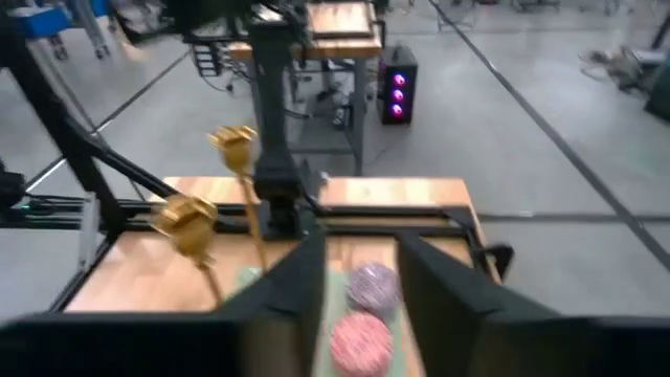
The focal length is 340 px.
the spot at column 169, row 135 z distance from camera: 2.67 meters
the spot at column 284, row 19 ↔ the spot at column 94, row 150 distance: 0.40 meters
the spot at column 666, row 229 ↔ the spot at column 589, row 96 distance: 1.65 meters
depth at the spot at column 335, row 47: 1.65 meters
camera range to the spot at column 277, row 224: 0.68 meters
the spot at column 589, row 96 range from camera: 2.95 meters
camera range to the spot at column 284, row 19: 0.58 meters
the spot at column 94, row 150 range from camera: 0.59 meters
